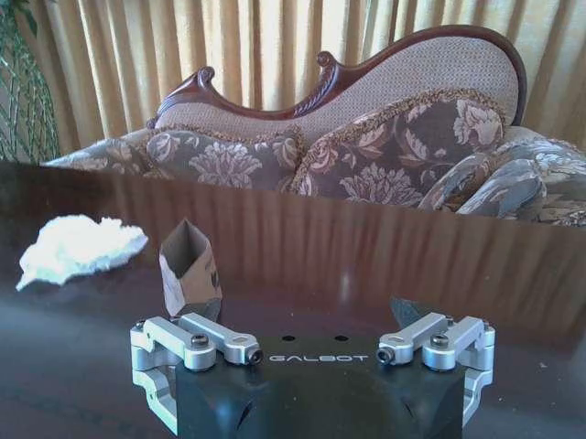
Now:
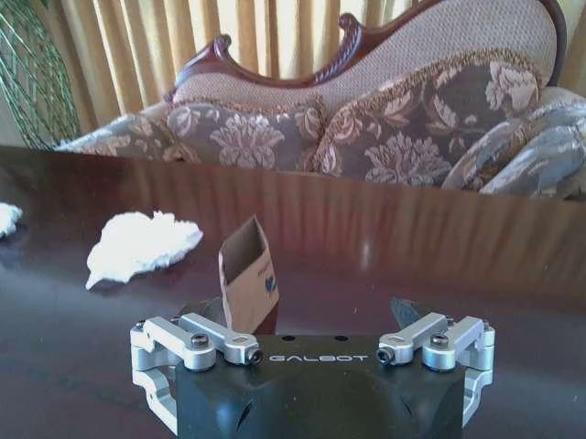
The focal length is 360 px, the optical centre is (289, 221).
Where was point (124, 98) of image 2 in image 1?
[110, 125]
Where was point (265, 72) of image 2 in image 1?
[248, 105]
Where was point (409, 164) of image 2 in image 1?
[383, 194]
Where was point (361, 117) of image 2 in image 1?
[336, 148]
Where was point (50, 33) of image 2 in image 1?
[38, 59]
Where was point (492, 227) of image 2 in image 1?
[439, 240]
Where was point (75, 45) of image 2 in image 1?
[63, 72]
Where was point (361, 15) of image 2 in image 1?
[339, 54]
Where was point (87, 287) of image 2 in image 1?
[18, 288]
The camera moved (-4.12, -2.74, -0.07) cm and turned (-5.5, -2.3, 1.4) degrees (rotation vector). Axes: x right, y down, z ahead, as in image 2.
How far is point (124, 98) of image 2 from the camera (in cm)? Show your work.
In image 1: (110, 125)
Lens distortion: small
Without the rotation = (110, 125) rotated by (5.5, 2.3, -1.4) degrees = (120, 94)
Parallax in x = 120 - 124 = -4 px, too small to triangulate
Estimated depth ~ 244.6 cm
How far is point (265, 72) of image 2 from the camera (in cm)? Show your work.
In image 1: (248, 105)
Lens distortion: small
Without the rotation = (248, 105) rotated by (5.5, 2.3, -1.4) degrees = (258, 67)
Parallax in x = 258 - 265 = -7 px, too small to triangulate
Estimated depth ~ 214.0 cm
